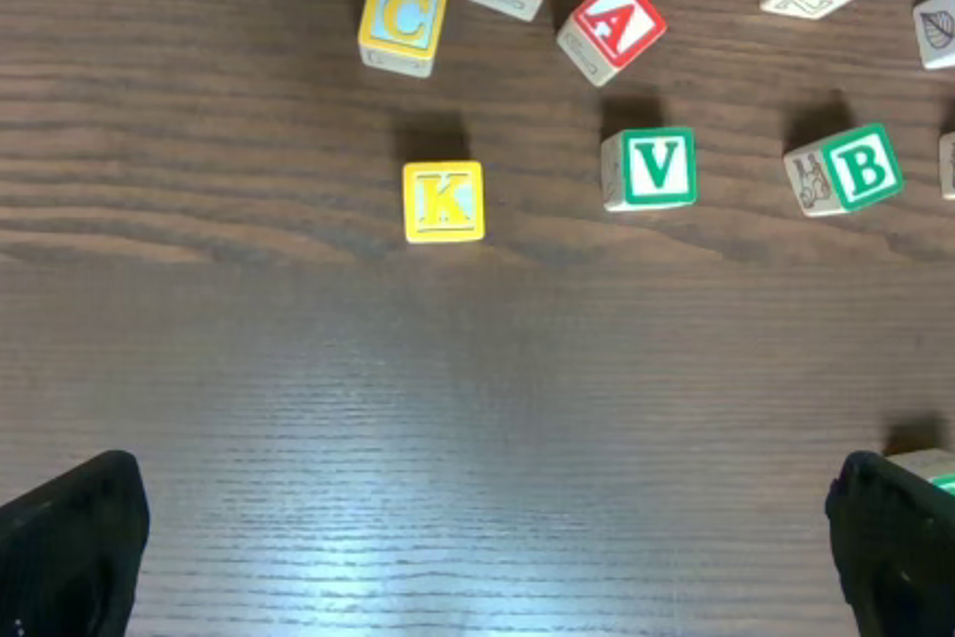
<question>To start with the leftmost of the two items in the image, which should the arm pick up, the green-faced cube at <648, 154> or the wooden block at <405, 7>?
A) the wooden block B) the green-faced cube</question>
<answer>A)</answer>
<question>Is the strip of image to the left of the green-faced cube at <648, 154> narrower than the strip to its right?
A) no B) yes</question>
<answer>A)</answer>
